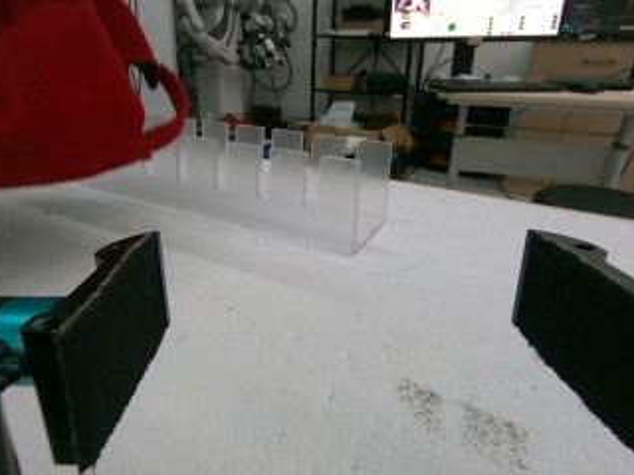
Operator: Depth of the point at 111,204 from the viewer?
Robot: Approximately 37.3cm
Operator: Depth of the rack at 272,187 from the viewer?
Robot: Approximately 30.8cm
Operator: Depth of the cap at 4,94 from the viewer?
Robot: Approximately 20.8cm
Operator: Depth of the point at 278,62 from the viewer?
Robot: Approximately 310.7cm
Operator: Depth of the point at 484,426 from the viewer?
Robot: Approximately 16.9cm
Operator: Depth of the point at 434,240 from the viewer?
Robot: Approximately 32.7cm
